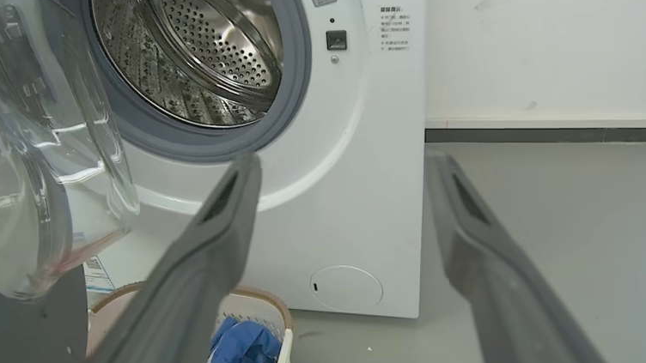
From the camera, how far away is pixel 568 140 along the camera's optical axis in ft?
3.51

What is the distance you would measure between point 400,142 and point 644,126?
0.87 metres

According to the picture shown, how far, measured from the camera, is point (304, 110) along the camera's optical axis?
519 mm

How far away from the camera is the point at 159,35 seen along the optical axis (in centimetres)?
86.7

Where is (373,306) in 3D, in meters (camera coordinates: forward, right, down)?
(0.687, 0.078, 0.196)

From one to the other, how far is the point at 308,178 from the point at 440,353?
348mm

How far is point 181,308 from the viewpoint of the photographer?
2.95 inches

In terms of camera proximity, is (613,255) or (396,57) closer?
(396,57)

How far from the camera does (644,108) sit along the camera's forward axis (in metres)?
0.99

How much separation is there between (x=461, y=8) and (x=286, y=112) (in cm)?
62.9

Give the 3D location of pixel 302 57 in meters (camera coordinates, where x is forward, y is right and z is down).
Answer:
(0.476, -0.024, -0.141)

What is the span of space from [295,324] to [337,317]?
0.230 feet

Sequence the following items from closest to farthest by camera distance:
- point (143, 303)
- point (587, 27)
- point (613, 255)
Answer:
1. point (143, 303)
2. point (613, 255)
3. point (587, 27)

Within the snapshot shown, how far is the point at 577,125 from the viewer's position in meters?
1.03

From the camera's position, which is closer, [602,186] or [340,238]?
[340,238]

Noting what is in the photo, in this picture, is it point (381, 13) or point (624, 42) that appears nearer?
point (381, 13)

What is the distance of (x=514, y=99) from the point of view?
1034 millimetres

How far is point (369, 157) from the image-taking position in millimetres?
519

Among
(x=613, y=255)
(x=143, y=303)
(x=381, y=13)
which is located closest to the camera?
(x=143, y=303)

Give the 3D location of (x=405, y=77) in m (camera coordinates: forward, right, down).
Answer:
(0.449, 0.087, -0.112)

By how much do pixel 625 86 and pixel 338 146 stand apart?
2.788ft

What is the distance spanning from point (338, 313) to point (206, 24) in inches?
24.31

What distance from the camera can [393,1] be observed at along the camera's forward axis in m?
0.41
